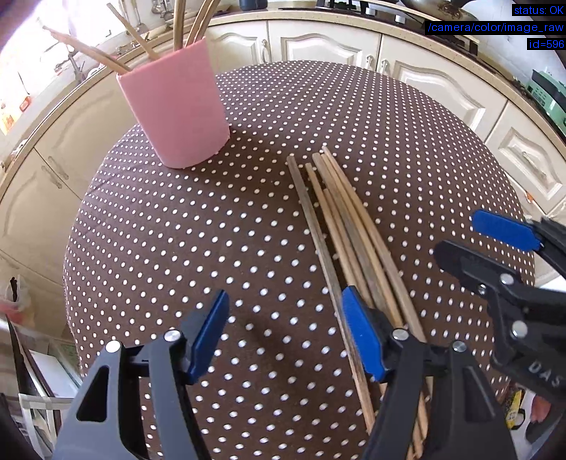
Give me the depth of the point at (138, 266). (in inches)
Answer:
5.5 inches.
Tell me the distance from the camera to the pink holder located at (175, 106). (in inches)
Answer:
5.1 inches.
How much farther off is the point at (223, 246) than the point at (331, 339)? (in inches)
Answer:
1.2 inches.
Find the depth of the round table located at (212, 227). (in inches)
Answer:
6.0 inches.
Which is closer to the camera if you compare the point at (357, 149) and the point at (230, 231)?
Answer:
The point at (230, 231).
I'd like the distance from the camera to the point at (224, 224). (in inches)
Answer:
6.0 inches.
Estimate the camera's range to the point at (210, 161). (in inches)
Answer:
7.2 inches.
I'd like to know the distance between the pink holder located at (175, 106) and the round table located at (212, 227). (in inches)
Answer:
3.9 inches.
